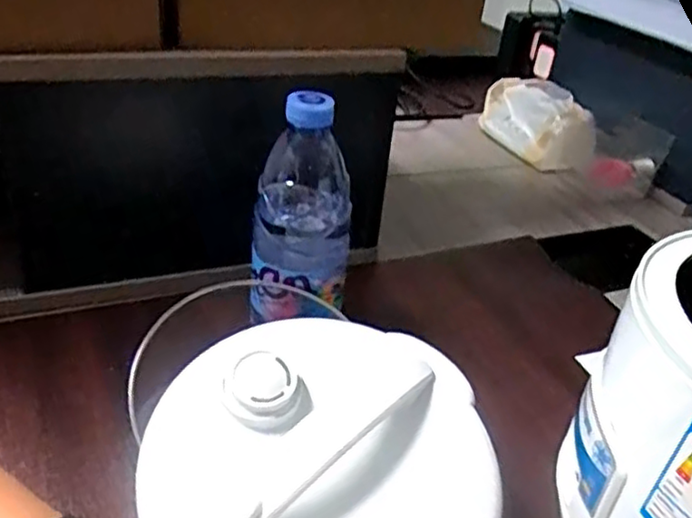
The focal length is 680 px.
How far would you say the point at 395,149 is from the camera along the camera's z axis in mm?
943

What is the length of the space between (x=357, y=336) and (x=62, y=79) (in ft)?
0.869

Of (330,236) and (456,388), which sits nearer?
(456,388)

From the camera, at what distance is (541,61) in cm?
107.5

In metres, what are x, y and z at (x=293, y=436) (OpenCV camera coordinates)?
(-0.030, 0.103, 0.396)

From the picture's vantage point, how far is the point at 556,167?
91.8 cm

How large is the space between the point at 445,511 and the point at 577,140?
662mm

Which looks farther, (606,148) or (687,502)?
(606,148)

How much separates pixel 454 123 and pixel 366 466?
0.794 meters

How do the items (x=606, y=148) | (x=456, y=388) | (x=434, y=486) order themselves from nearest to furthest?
(x=434, y=486) → (x=456, y=388) → (x=606, y=148)

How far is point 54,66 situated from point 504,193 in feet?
1.974

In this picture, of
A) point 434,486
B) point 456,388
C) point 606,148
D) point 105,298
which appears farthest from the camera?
point 606,148

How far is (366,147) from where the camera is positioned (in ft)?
1.995

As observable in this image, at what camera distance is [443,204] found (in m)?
0.848

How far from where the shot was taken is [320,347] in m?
0.431

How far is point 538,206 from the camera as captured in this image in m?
0.884

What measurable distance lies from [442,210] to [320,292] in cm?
37.4

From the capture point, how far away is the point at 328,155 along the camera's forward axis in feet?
1.539

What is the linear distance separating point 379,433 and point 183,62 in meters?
0.297

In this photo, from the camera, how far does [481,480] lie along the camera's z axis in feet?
1.290

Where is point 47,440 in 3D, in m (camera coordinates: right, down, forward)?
(-0.191, 0.116, 0.438)

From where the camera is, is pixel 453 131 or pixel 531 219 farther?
pixel 453 131

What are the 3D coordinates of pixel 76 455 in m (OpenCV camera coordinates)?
(-0.171, 0.125, 0.434)
